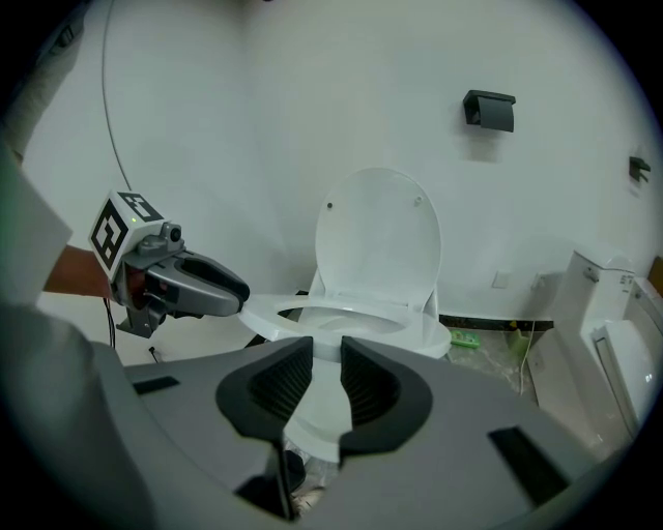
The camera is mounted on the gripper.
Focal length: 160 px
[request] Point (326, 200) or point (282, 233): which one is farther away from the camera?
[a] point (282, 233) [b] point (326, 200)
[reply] [a] point (282, 233)
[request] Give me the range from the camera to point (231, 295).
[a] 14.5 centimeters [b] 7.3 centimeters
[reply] [a] 14.5 centimeters
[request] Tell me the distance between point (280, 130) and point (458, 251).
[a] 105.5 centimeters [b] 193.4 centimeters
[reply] [a] 105.5 centimeters
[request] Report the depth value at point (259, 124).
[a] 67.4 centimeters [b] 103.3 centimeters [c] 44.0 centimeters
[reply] [a] 67.4 centimeters
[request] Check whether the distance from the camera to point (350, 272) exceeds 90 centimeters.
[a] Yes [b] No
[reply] [b] No
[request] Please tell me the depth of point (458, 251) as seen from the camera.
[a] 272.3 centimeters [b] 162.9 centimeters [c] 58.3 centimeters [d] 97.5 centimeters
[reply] [c] 58.3 centimeters
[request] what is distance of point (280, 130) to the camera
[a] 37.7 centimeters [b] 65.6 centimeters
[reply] [b] 65.6 centimeters
